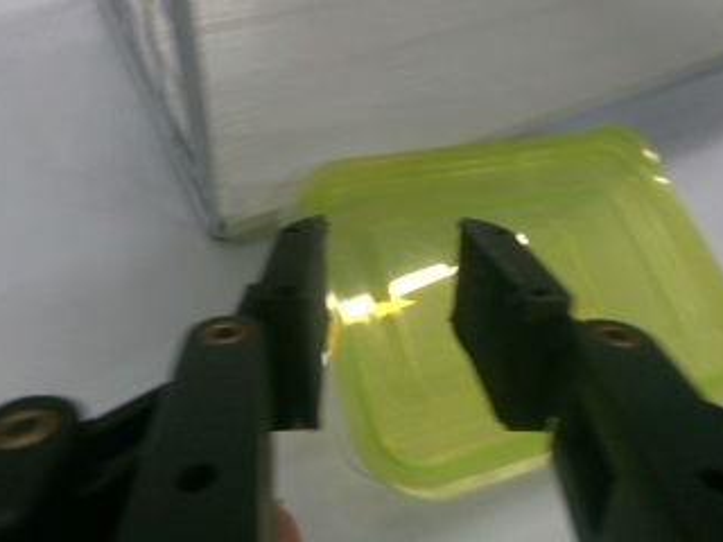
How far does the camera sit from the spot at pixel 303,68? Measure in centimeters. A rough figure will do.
22
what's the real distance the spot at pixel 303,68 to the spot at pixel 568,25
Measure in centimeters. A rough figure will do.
16
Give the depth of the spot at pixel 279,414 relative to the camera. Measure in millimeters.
81
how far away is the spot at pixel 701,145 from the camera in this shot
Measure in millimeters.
284
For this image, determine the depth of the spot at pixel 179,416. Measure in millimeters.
60
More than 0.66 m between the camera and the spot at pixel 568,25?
Nope.
